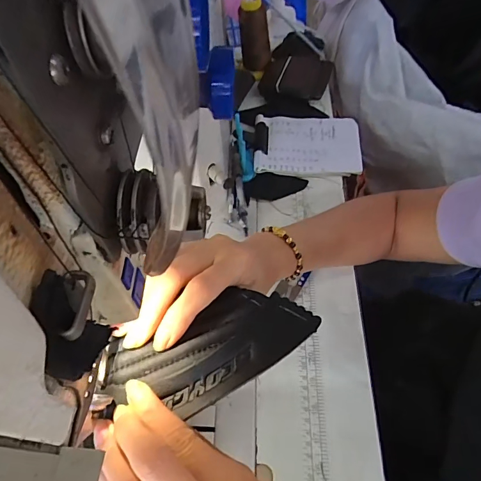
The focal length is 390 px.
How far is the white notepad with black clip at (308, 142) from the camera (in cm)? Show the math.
Edge pixels: (255, 147), (361, 151)
Physical span ≈ 15.1 cm
Span in pixels = √((361 − 255)² + (151 − 147)²) = 106 px
Depth = focal length × physical span / span in pixels = 390 × 15.1 / 106 = 55.6 cm
